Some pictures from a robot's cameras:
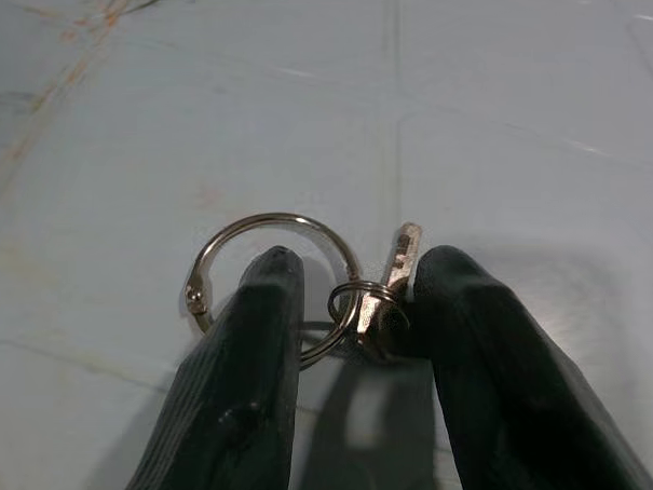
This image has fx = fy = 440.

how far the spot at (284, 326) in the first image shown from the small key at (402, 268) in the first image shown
5.2 centimetres.

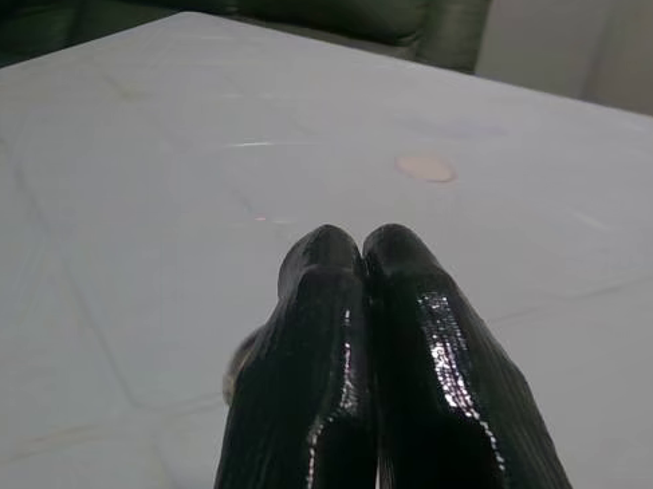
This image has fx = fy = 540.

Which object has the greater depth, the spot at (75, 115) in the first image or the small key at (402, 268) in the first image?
The spot at (75, 115) in the first image.

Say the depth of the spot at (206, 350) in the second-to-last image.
6.8 centimetres.

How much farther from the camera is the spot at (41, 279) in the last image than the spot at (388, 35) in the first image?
6.8 centimetres.

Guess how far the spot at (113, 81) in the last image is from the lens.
49.1 centimetres.

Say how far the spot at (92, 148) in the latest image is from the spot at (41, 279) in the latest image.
15.2 centimetres.

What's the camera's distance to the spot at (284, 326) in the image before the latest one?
7.2 centimetres.

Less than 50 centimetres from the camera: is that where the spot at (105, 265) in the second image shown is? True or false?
True.

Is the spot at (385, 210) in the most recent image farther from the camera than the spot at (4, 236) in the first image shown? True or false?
True.

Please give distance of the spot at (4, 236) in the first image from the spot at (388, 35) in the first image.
15.2 centimetres.

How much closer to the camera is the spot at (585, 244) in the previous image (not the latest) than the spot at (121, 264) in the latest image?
13.8 centimetres.

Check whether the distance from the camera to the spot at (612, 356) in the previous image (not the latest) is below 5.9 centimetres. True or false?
False.

